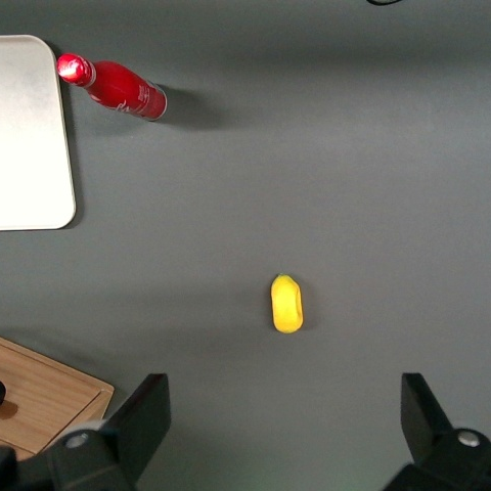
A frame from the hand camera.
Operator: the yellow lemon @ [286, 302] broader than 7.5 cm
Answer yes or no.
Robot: no
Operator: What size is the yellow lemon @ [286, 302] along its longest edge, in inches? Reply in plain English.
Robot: Measured end to end, the yellow lemon @ [286, 302] is approximately 3.5 in.
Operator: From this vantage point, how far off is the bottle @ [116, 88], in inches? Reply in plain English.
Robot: From where the picture was taken, the bottle @ [116, 88] is about 16.6 in away.
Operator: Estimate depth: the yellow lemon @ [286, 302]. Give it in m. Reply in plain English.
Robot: The yellow lemon @ [286, 302] has a depth from the camera of 0.559 m.
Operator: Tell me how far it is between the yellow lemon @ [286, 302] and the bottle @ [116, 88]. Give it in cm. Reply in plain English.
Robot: Straight-line distance, the yellow lemon @ [286, 302] to the bottle @ [116, 88]: 33.6 cm.
